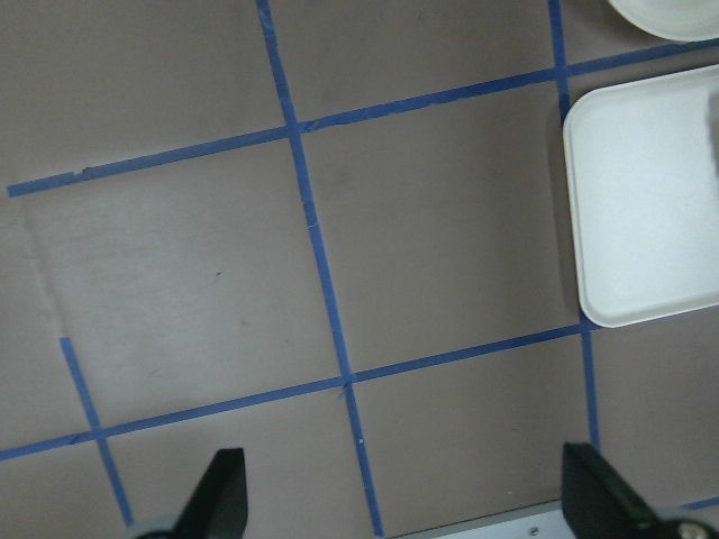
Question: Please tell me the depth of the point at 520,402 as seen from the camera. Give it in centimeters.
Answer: 52 centimeters.

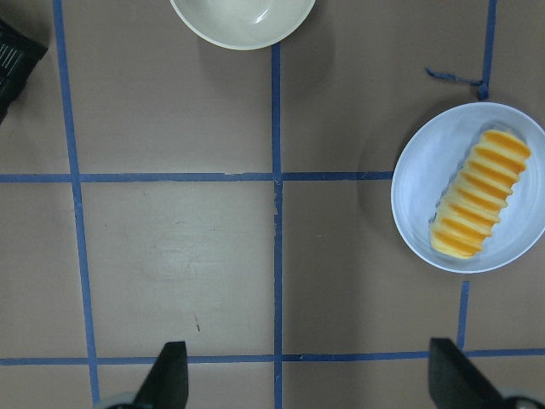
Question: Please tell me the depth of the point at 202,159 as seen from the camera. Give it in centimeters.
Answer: 47 centimeters.

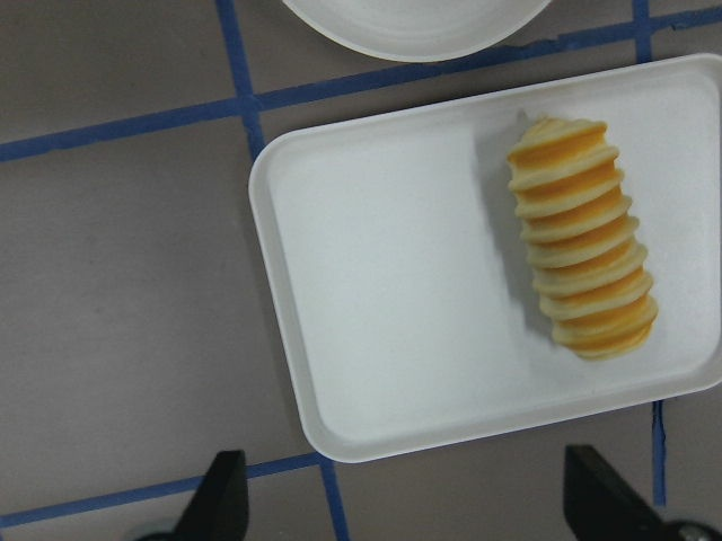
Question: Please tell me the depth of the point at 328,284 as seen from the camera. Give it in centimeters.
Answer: 33 centimeters.

